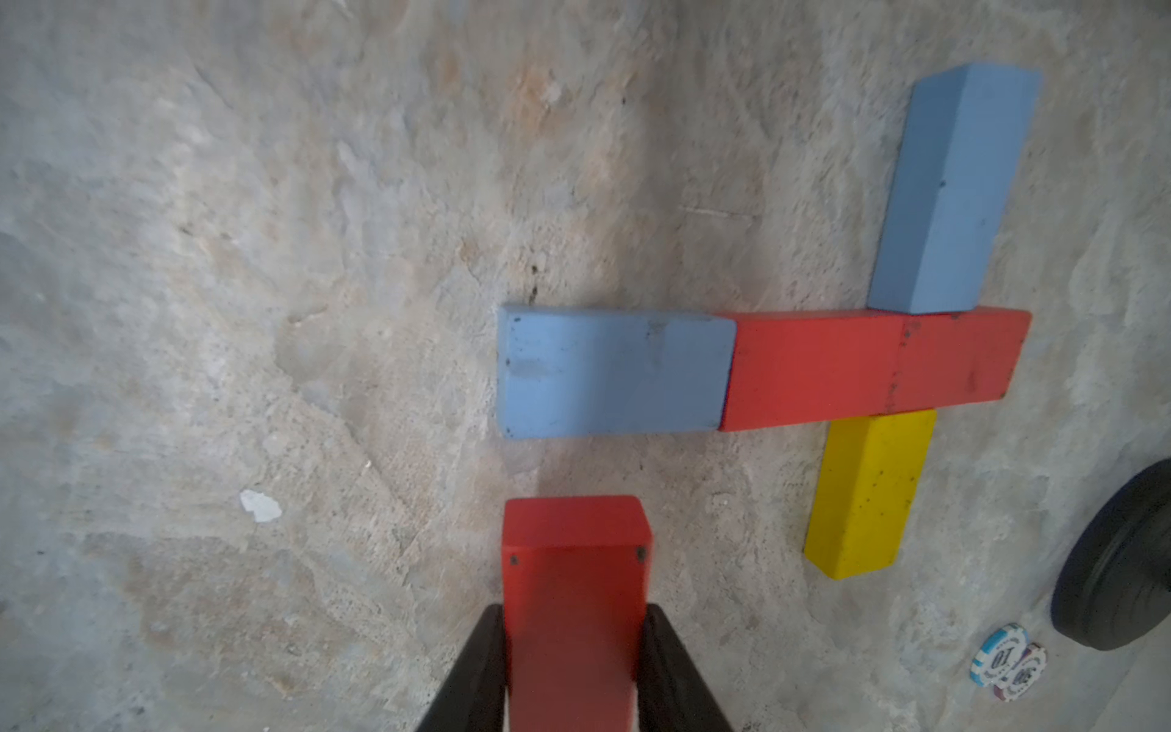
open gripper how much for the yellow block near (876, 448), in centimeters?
3.4 centimeters
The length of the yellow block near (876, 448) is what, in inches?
2.3 inches
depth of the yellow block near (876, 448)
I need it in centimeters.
13.9 centimeters
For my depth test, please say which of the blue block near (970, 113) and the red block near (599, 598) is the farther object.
The blue block
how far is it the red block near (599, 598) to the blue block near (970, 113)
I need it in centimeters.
15.2 centimeters
